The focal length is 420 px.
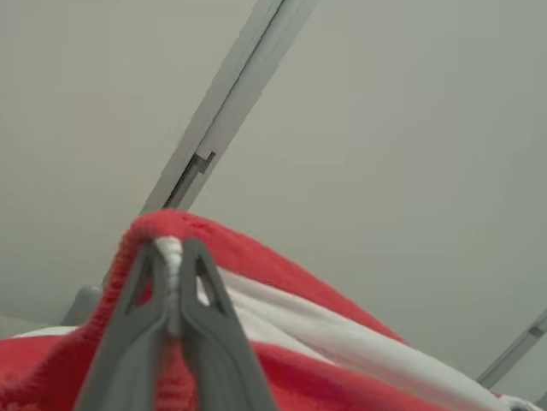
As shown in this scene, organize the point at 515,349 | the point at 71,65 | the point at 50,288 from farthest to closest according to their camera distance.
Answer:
the point at 515,349 → the point at 50,288 → the point at 71,65

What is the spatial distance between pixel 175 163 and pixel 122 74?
0.459 ft

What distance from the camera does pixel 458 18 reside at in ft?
2.183

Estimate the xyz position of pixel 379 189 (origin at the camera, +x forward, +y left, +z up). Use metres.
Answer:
(0.755, -0.172, 0.025)

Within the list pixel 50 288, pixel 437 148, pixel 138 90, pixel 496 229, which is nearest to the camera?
pixel 138 90

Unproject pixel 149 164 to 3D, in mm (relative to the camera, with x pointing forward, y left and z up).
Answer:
(554, 168, 56)

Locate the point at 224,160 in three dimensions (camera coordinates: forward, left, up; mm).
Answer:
(604, 72, 65)

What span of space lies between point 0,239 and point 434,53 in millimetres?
676

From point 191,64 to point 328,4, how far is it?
0.637 ft

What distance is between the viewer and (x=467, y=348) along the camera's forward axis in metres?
1.121

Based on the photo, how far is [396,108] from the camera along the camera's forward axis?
0.690 m

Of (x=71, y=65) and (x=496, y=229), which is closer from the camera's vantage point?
(x=71, y=65)

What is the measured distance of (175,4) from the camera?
1.587 feet

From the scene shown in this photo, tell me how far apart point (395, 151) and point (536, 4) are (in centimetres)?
29.3

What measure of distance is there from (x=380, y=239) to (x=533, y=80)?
0.357m

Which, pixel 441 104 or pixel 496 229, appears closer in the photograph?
pixel 441 104

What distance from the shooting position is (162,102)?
52.5 centimetres

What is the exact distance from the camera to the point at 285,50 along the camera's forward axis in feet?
1.877

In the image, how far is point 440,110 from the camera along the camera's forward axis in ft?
2.393

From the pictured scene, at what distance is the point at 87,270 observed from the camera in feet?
1.906

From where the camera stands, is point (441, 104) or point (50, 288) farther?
point (441, 104)

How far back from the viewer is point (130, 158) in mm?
537

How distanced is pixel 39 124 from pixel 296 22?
0.350 m
